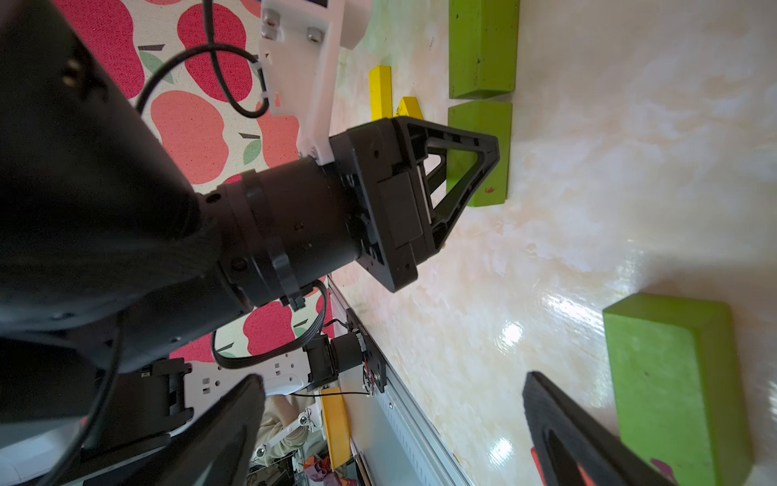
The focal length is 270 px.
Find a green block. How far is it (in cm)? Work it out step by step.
Location: (484, 21)
Edge pixels: (449, 49), (516, 49)
Size in the image = 516 - 449 = 67 px
Actual size: about 4.0 cm
Depth = focal length * actual size / size in the image = 270 * 4.0 / 67 = 16.1 cm
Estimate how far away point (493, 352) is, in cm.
22.6
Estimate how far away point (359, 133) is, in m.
0.10
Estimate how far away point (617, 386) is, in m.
0.12
